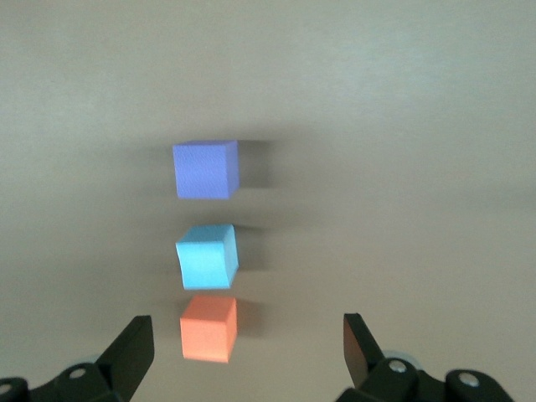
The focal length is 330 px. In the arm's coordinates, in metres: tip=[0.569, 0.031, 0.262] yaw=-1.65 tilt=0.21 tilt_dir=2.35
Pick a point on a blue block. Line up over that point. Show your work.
Blue block: pixel (207, 251)
Where the gripper would land: (288, 192)
Error right in the picture ≈ -0.093 m
Error up in the picture ≈ -0.060 m
Picture right, in the arm's axes = (cos(yaw), sin(yaw)) = (cos(-1.65), sin(-1.65)) = (-0.079, -0.997)
Picture up, in the arm's axes = (-sin(yaw), cos(yaw)) = (0.997, -0.079)
Move = error right * picture right + error up * picture up = -0.093 * (-0.079, -0.997) + (-0.060) * (0.997, -0.079) = (-0.052, 0.097) m
Goal = tip + move = (0.569, 0.031) + (-0.052, 0.097) = (0.517, 0.128) m
Length of the move = sqrt((-0.052)^2 + 0.097^2) = 0.110 m
Lined up before the move (within 0.02 m)? 0.110 >= 0.02, so no
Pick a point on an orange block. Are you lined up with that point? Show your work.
Orange block: pixel (209, 317)
Where the gripper would land: (288, 192)
Error right in the picture ≈ -0.100 m
Error up in the picture ≈ -0.162 m
Picture right, in the arm's axes = (cos(yaw), sin(yaw)) = (cos(-1.65), sin(-1.65)) = (-0.079, -0.997)
Picture up, in the arm's axes = (-sin(yaw), cos(yaw)) = (0.997, -0.079)
Move = error right * picture right + error up * picture up = -0.100 * (-0.079, -0.997) + (-0.162) * (0.997, -0.079) = (-0.154, 0.112) m
Goal = tip + move = (0.569, 0.031) + (-0.154, 0.112) = (0.415, 0.143) m
Length of the move = sqrt((-0.154)^2 + 0.112^2) = 0.190 m
Lined up (within 0.02 m)? 0.190 >= 0.02, so no
